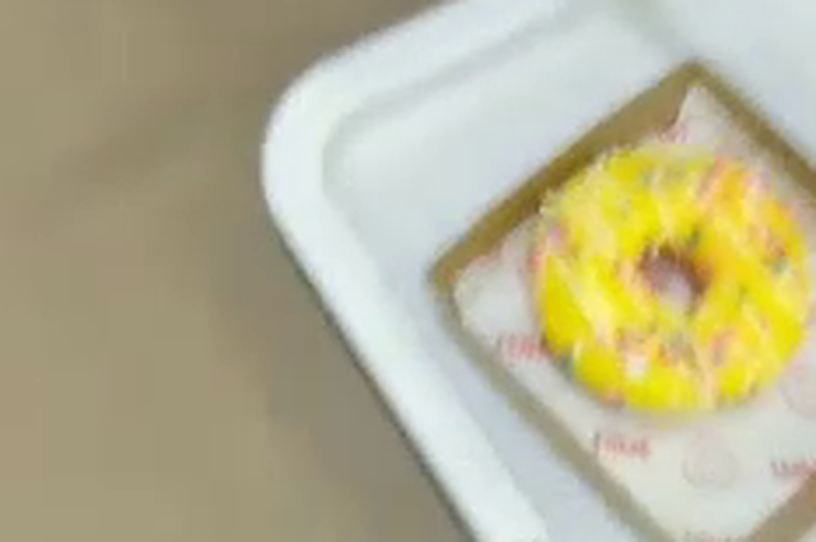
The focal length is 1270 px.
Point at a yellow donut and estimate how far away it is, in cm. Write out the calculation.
Pixel: (653, 211)
Endpoints: (534, 277), (807, 277)
Apparent size = 807 − 534 = 273 px
Actual size ≈ 9.2 cm
Depth = focal length × actual size ÷ apparent size = 1270 × 9.2 ÷ 273 = 42.8 cm
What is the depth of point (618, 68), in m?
0.451
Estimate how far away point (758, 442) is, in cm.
41.6
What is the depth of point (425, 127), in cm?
43.3
